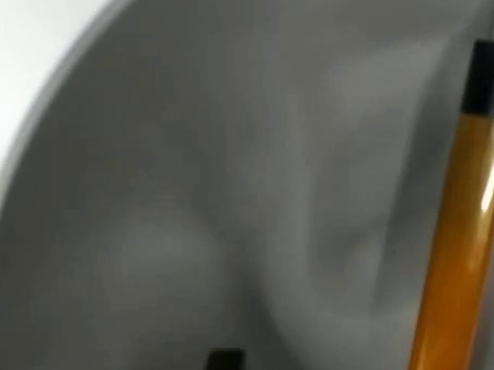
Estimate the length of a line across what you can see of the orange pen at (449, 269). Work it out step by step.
Real size ≈ 1.3 cm
Edge pixels: (427, 265), (487, 277)
Size in pixels = √((487 − 427)² + (277 − 265)²) = 61 px
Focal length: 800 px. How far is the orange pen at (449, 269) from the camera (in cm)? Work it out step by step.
Distance from the camera = focal length × real size ÷ size in pixels = 800 × 1.3 ÷ 61 = 17.0 cm
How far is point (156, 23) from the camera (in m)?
0.116
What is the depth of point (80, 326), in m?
0.143
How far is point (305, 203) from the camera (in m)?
0.180
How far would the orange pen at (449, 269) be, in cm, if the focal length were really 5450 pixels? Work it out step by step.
Distance from the camera = focal length × real size ÷ size in pixels = 5450 × 1.3 ÷ 61 = 116.1 cm
